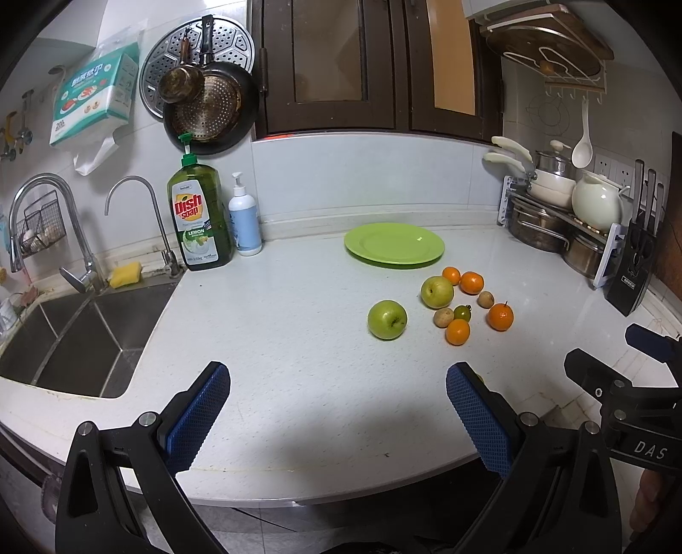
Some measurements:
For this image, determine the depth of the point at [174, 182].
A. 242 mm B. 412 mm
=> B
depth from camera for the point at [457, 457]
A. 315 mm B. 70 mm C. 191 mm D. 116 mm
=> C
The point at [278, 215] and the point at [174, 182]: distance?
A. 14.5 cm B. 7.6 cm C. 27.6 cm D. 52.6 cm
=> C
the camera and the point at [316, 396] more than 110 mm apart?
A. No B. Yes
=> B
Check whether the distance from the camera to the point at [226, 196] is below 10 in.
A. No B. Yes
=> A
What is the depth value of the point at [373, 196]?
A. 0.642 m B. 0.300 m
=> A
